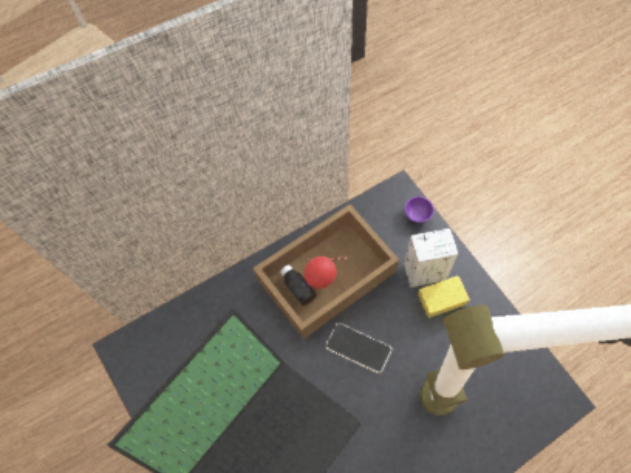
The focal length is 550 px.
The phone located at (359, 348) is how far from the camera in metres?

1.34

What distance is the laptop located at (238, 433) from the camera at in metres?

1.26

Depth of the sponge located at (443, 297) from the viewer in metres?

1.35

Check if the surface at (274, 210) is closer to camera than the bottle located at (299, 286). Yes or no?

no

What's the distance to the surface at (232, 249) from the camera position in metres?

2.04

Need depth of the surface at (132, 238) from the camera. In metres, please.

1.67

